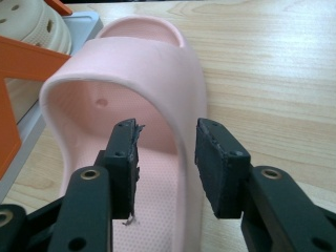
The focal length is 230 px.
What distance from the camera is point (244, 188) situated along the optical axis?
74mm

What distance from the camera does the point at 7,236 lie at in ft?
0.154

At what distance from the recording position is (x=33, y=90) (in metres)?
0.215

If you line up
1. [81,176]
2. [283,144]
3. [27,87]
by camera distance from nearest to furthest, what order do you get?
[81,176]
[283,144]
[27,87]

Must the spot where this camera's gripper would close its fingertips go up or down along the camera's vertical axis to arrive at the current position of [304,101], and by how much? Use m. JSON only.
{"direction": "up", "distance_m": 0.025}

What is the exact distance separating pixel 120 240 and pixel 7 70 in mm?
156

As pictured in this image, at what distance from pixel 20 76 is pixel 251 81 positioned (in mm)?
195

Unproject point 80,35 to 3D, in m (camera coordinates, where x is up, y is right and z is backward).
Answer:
(0.111, -0.107, -0.269)

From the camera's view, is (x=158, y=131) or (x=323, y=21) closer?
(x=158, y=131)

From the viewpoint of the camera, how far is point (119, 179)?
73 millimetres

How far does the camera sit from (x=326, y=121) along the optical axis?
168 mm

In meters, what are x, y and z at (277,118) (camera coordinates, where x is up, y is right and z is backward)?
(0.006, 0.081, -0.176)

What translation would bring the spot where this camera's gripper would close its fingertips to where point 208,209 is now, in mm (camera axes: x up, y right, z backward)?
(-48, 27, -37)

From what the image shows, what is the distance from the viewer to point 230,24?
239 millimetres

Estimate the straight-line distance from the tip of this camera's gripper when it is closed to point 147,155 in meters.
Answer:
0.069

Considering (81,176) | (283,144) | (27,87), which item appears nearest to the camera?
(81,176)

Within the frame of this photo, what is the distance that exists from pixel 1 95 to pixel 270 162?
207 mm

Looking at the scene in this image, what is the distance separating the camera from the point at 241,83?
0.652 feet

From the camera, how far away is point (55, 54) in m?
0.217

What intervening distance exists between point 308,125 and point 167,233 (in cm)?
12.2

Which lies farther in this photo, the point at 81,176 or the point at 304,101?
the point at 304,101

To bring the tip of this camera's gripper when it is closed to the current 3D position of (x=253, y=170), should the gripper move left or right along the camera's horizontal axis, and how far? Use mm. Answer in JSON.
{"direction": "right", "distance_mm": 27}

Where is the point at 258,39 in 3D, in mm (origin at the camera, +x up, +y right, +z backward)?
(81, 84, -220)

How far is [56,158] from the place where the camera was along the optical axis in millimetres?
195

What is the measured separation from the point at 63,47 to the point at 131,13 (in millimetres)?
102

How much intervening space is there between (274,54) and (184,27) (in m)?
0.098
